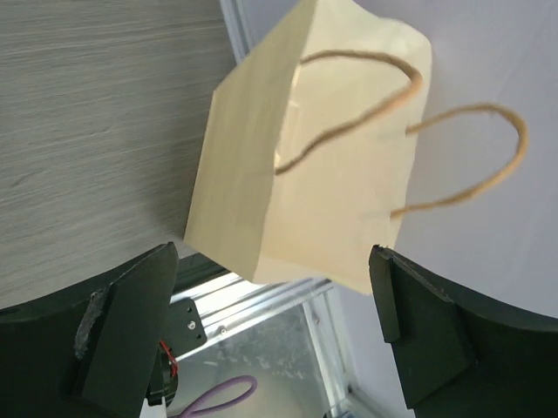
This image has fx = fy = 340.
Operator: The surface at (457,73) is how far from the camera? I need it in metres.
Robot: 0.270 m
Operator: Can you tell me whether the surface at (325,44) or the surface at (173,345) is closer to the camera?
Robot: the surface at (325,44)
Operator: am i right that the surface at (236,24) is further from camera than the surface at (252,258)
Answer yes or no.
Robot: yes
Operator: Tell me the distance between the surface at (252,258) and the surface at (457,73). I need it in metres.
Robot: 0.217 m
